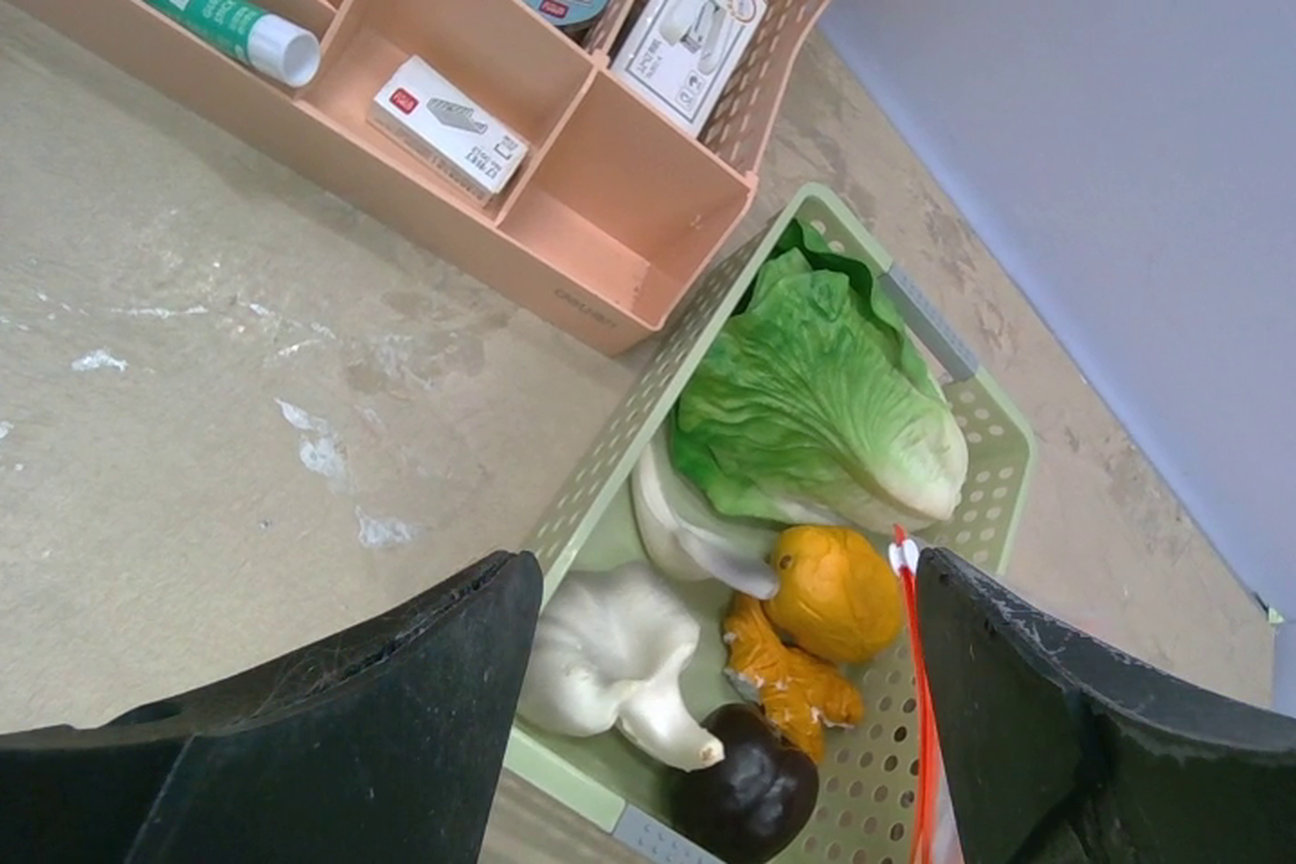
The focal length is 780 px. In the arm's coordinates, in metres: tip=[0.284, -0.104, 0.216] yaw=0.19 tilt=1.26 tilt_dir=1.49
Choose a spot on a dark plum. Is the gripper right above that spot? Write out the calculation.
Dark plum: pixel (753, 792)
Where the gripper would land: (405, 628)
Gap right in the image ≈ 0.127 m
Gap up in the image ≈ -0.062 m
Image right, in the arm's axes = (cos(yaw), sin(yaw)) = (cos(0.19), sin(0.19)) = (0.982, 0.189)
Image up, in the arm's axes = (-sin(yaw), cos(yaw)) = (-0.189, 0.982)
Move = gap right × image right + gap up × image up = 0.127 × (0.982, 0.189) + (-0.062) × (-0.189, 0.982) = (0.136, -0.037) m
Goal = tip + move = (0.284, -0.104) + (0.136, -0.037) = (0.420, -0.141) m
Distance to move = √(0.136² + (-0.037)²) = 0.141 m
Lined up (within 0.02 m)? 0.141 ≥ 0.02, so no
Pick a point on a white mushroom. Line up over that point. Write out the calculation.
White mushroom: pixel (609, 657)
Where the gripper would land: (405, 628)
Gap right in the image ≈ 0.074 m
Gap up in the image ≈ -0.009 m
Image right, in the arm's axes = (cos(yaw), sin(yaw)) = (cos(0.19), sin(0.19)) = (0.982, 0.189)
Image up, in the arm's axes = (-sin(yaw), cos(yaw)) = (-0.189, 0.982)
Move = gap right × image right + gap up × image up = 0.074 × (0.982, 0.189) + (-0.009) × (-0.189, 0.982) = (0.074, 0.005) m
Goal = tip + move = (0.284, -0.104) + (0.074, 0.005) = (0.358, -0.099) m
Distance to move = √(0.074² + 0.005²) = 0.074 m
Already lined up (within 0.02 m)? 0.074 ≥ 0.02, so no
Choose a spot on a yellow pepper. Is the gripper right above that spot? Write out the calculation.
Yellow pepper: pixel (836, 591)
Where the gripper would land: (405, 628)
Gap right in the image ≈ 0.177 m
Gap up in the image ≈ 0.023 m
Image right, in the arm's axes = (cos(yaw), sin(yaw)) = (cos(0.19), sin(0.19)) = (0.982, 0.189)
Image up, in the arm's axes = (-sin(yaw), cos(yaw)) = (-0.189, 0.982)
Move = gap right × image right + gap up × image up = 0.177 × (0.982, 0.189) + 0.023 × (-0.189, 0.982) = (0.169, 0.056) m
Goal = tip + move = (0.284, -0.104) + (0.169, 0.056) = (0.453, -0.048) m
Distance to move = √(0.169² + 0.056²) = 0.178 m
Lined up (within 0.02 m)? 0.178 ≥ 0.02, so no
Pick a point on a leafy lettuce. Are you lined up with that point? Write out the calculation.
Leafy lettuce: pixel (819, 386)
Where the gripper would land: (405, 628)
Gap right in the image ≈ 0.140 m
Gap up in the image ≈ 0.109 m
Image right, in the arm's axes = (cos(yaw), sin(yaw)) = (cos(0.19), sin(0.19)) = (0.982, 0.189)
Image up, in the arm's axes = (-sin(yaw), cos(yaw)) = (-0.189, 0.982)
Move = gap right × image right + gap up × image up = 0.140 × (0.982, 0.189) + 0.109 × (-0.189, 0.982) = (0.117, 0.133) m
Goal = tip + move = (0.284, -0.104) + (0.117, 0.133) = (0.401, 0.029) m
Distance to move = √(0.117² + 0.133²) = 0.177 m
Lined up (within 0.02 m)? 0.177 ≥ 0.02, so no
